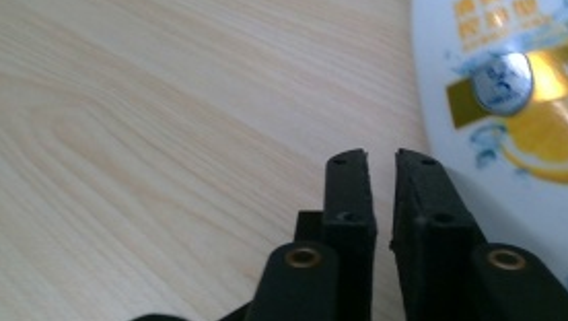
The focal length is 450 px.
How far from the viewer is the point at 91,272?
150mm

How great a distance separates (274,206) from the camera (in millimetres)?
141

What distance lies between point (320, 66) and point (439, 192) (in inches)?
3.55

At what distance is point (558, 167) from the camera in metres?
0.09

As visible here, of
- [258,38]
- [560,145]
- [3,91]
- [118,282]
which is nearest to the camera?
[560,145]

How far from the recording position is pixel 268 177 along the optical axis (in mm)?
146

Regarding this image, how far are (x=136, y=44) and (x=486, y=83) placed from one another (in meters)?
0.14

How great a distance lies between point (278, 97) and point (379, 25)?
1.77 inches

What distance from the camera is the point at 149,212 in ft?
0.50

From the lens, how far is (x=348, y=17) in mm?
163

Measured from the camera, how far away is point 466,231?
0.221ft

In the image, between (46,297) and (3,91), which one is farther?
(3,91)

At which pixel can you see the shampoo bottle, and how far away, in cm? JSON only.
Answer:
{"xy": [558, 81], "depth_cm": 9.7}

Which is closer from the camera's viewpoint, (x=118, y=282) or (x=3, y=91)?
(x=118, y=282)

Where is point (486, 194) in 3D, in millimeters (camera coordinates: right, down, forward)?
(43, 7, 91)

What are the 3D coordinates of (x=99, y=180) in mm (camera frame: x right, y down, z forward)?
(-63, 7, 164)

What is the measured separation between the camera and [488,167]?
99mm

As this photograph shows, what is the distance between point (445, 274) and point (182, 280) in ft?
0.30
